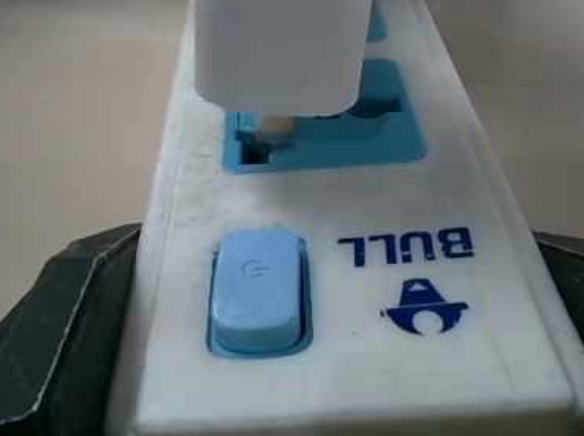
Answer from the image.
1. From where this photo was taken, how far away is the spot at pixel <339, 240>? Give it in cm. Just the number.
8.1
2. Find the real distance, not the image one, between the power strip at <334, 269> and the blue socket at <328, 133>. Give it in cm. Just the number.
2.6
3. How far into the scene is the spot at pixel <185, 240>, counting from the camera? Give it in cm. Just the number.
8.2
